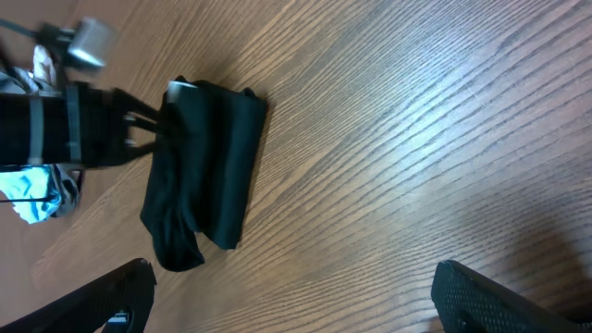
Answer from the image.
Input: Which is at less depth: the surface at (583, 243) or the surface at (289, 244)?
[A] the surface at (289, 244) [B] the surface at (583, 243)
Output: B
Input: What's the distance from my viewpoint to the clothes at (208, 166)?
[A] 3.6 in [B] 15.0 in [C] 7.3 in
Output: B
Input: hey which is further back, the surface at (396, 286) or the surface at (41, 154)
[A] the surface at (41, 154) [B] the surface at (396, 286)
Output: B
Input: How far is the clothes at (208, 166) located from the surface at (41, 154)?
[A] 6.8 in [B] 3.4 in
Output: A
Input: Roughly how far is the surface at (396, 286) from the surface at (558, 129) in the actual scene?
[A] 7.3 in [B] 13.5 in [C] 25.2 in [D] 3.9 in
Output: A
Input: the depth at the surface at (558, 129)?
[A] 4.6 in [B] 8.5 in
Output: B
